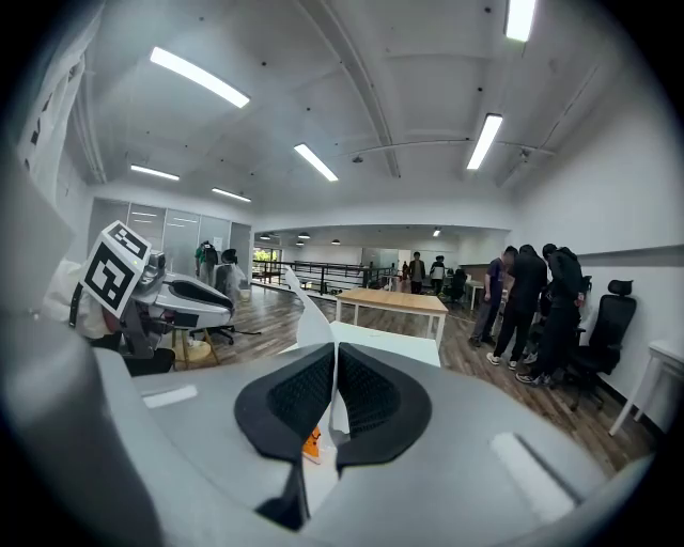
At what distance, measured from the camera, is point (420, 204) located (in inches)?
120.84

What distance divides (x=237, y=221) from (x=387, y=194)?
453.8cm

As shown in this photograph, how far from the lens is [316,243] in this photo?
17.568 feet

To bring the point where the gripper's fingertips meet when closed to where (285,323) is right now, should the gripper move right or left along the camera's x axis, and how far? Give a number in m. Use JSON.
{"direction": "left", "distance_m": 0.956}

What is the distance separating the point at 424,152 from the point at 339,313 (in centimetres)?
305.0

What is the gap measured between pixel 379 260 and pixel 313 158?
339.3cm

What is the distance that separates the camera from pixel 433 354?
0.59m

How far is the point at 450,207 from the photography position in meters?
2.80

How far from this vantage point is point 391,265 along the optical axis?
4651 millimetres

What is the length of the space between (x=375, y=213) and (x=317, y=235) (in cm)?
247.6

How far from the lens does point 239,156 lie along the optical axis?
2839 mm

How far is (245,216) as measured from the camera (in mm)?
4708

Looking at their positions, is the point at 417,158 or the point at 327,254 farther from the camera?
the point at 327,254

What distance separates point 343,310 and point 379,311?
2.640 feet

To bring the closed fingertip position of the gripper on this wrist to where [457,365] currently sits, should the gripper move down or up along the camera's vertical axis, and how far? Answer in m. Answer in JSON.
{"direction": "down", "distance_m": 1.066}

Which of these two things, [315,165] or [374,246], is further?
[374,246]

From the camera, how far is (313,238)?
546.0 centimetres

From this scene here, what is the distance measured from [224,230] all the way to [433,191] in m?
5.69

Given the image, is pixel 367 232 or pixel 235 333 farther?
pixel 367 232

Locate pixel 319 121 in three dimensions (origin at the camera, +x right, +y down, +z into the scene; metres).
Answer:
(-0.388, -2.330, 2.001)

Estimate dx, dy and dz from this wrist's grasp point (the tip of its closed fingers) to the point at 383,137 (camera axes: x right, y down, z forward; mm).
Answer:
(652, -2183, 2040)

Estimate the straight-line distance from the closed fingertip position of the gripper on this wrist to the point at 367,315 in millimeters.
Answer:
3151

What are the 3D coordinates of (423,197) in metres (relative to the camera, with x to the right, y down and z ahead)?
(1.695, -1.499, 3.025)

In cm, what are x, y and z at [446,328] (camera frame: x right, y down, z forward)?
(184.9, 109.3, 250.1)

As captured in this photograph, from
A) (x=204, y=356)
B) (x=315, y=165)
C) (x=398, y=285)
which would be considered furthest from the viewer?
(x=398, y=285)

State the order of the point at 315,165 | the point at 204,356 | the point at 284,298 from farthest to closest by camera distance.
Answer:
the point at 284,298 > the point at 315,165 > the point at 204,356

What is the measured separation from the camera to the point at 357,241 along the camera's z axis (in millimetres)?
4728
